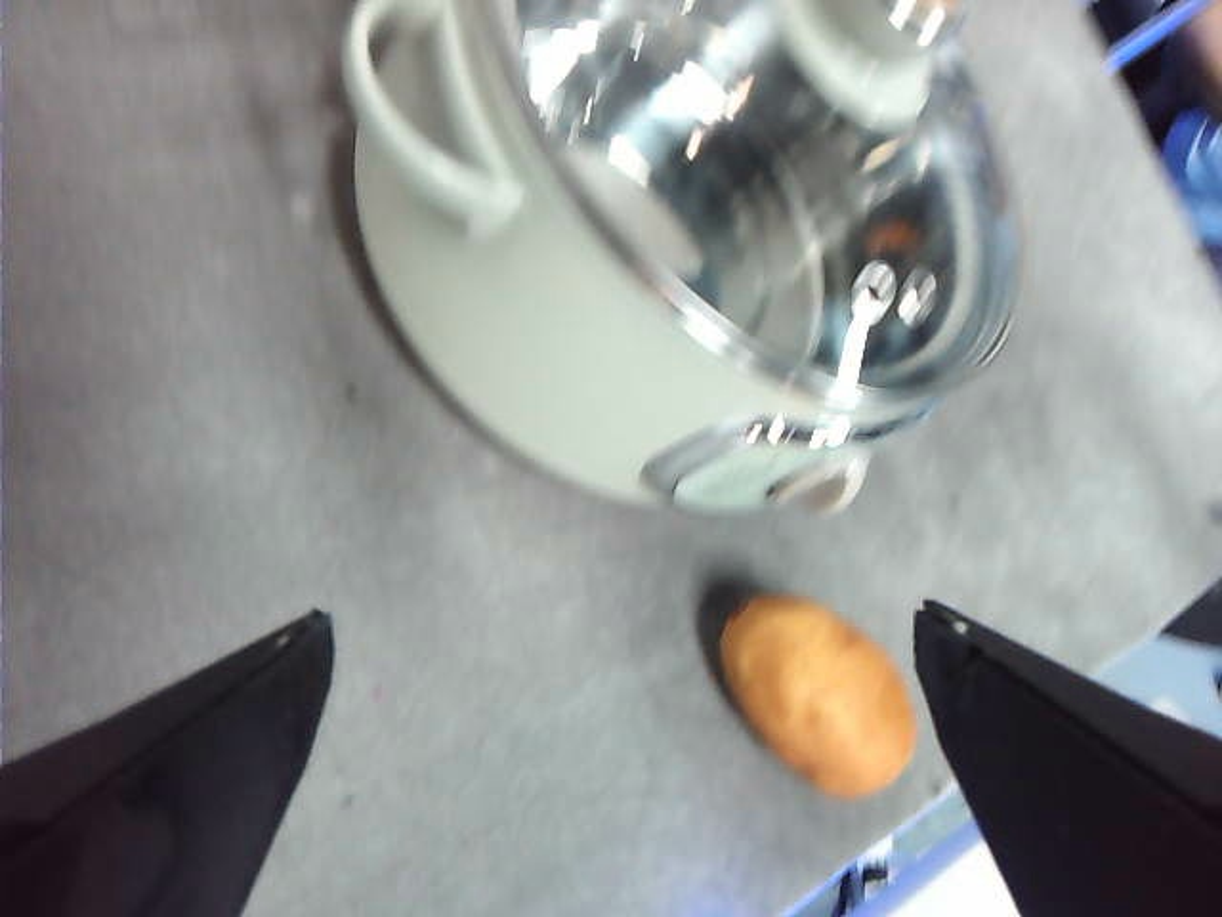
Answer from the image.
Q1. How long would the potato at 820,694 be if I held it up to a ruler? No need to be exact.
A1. Looks like 10 cm.

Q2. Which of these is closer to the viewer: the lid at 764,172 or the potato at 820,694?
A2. The closer one is the potato.

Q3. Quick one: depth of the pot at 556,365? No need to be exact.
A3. Roughly 28 cm.

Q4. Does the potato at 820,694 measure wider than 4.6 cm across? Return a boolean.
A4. true

